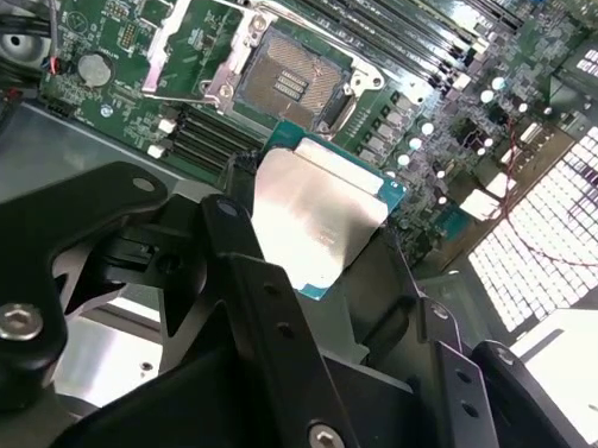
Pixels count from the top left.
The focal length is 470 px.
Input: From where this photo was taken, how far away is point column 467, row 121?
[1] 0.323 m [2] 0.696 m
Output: [1]
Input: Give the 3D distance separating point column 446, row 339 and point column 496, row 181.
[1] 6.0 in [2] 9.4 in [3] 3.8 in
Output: [2]
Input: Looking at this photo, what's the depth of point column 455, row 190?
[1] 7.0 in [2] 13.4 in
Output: [2]
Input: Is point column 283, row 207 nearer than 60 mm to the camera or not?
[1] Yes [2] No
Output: [2]
